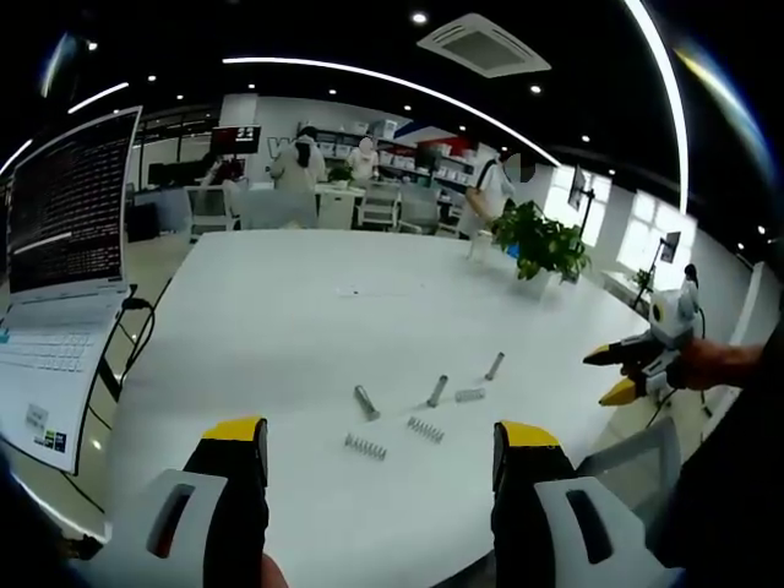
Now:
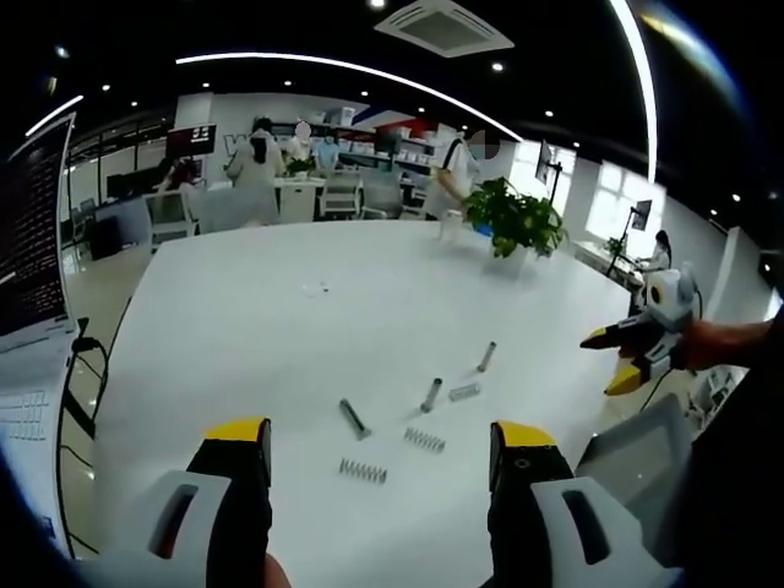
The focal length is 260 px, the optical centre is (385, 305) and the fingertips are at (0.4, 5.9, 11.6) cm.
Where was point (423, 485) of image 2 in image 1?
[419, 468]
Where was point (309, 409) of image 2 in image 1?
[325, 390]
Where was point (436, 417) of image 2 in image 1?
[441, 412]
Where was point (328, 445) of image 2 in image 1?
[337, 421]
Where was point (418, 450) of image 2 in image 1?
[419, 437]
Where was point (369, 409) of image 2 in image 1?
[381, 397]
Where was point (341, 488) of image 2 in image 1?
[344, 461]
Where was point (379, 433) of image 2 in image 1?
[384, 417]
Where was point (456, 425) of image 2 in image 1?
[459, 422]
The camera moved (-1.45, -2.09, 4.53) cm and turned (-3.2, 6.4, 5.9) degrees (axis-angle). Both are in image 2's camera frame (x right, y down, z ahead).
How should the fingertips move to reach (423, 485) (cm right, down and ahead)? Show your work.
In image 1: (419, 468)
Lens distortion: too large to triangulate
Depth ≈ 23.7 cm
Right of the camera ≈ 4.3 cm
Down from the camera ≈ 20.1 cm
From the fingertips = (right, down, depth) - fingertips = (4.3, 20.1, 23.7) - (0.4, 5.9, 11.6) = (3.9, 14.2, 12.1) cm
Between the fingers? no
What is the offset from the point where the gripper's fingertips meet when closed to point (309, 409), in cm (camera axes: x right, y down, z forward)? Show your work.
In image 1: (325, 390)
Lens distortion: too large to triangulate
Depth ≈ 30.7 cm
Right of the camera ≈ -9.8 cm
Down from the camera ≈ 13.5 cm
From the fingertips = (right, down, depth) - fingertips = (-9.8, 13.5, 30.7) - (0.4, 5.9, 11.6) = (-10.2, 7.6, 19.1) cm
Between the fingers? no
